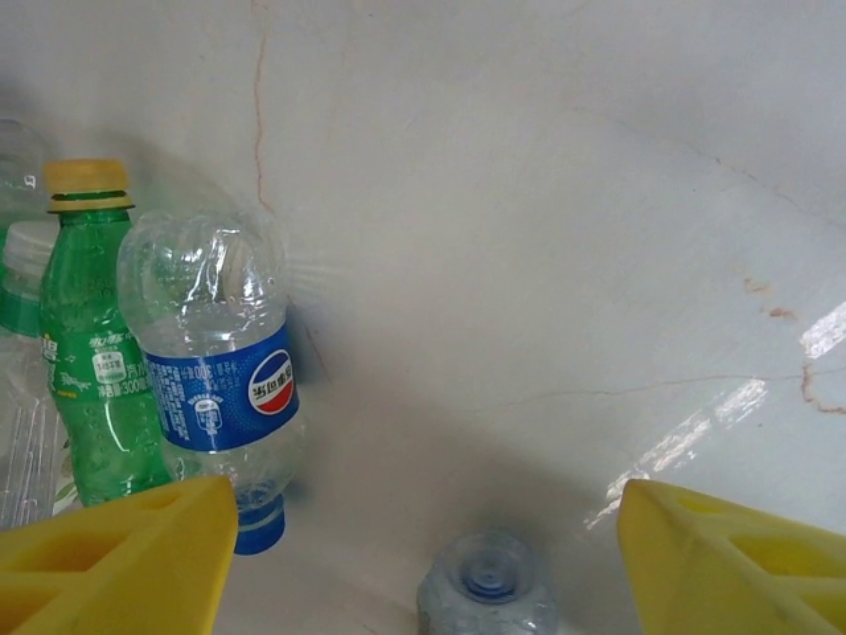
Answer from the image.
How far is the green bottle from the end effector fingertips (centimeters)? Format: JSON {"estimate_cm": 17.8}
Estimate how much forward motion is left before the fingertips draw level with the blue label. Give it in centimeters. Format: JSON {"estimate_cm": 9.0}
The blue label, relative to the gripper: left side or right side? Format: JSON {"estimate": "left"}
